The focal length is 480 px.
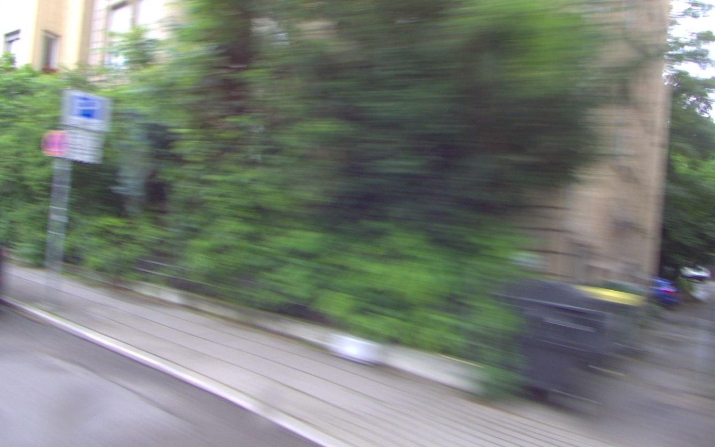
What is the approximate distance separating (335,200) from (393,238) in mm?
1026

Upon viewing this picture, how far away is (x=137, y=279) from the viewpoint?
32.9 ft

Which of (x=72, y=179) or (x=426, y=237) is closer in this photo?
(x=426, y=237)

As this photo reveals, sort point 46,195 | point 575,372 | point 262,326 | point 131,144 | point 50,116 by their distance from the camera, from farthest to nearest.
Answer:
point 46,195 → point 50,116 → point 131,144 → point 262,326 → point 575,372

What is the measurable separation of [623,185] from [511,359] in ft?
32.8

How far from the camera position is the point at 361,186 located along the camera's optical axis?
6571 mm

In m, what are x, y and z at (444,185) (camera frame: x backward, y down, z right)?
(-5.76, -0.44, 1.05)

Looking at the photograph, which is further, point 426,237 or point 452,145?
point 426,237

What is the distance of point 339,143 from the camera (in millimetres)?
6444

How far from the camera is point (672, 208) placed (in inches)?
1239

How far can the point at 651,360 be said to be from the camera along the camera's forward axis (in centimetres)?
960

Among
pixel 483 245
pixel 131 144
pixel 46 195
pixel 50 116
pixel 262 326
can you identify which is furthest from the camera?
pixel 46 195

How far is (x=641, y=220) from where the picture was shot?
17.0 meters

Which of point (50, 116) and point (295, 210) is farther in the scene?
point (50, 116)

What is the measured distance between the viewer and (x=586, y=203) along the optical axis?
1004 centimetres

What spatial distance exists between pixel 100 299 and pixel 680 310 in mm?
26980

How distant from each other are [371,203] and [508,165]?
2026 millimetres

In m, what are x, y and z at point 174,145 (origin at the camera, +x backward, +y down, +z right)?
(-9.58, -1.47, -3.59)

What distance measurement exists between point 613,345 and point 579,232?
2.63 meters

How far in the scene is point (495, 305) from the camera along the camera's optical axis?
5773 mm

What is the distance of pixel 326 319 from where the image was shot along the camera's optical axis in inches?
288

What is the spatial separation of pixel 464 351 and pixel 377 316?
4.19 ft

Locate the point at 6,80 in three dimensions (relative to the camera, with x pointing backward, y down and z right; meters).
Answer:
(-14.83, -4.12, -10.55)
